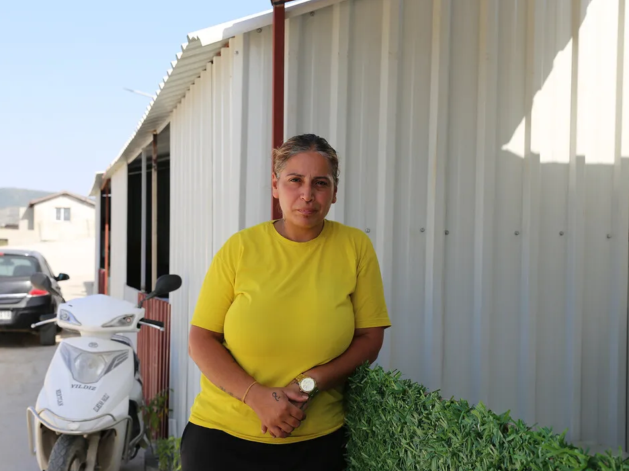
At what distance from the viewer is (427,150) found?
14.5 ft

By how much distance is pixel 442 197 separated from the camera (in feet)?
14.5

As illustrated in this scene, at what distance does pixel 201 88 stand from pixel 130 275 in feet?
20.8

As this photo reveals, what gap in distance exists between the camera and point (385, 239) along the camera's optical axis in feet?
14.2

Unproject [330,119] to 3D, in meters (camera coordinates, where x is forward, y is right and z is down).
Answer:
(4.28, 0.10, -0.72)

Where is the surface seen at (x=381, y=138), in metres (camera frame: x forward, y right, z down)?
(4.34, 0.42, -0.61)

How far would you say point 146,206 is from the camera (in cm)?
1000

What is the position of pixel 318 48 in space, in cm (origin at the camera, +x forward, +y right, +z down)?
(426, 2, -115)

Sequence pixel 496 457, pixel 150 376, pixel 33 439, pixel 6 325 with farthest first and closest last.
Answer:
pixel 6 325, pixel 150 376, pixel 33 439, pixel 496 457

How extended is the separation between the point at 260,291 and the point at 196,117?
11.4 ft

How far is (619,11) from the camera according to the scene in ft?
15.6

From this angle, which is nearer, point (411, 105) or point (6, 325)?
point (411, 105)

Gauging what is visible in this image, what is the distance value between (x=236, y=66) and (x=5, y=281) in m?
8.85

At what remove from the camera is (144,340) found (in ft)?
24.8

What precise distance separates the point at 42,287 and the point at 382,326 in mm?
3075

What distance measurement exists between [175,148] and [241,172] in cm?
281

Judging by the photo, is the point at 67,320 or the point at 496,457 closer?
the point at 496,457

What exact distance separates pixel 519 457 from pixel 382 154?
9.12 ft

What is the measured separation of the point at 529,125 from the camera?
4600 mm

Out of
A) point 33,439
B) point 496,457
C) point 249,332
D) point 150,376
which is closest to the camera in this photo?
point 496,457

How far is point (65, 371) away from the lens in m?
4.61

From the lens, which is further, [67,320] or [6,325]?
[6,325]

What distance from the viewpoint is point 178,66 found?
486 centimetres
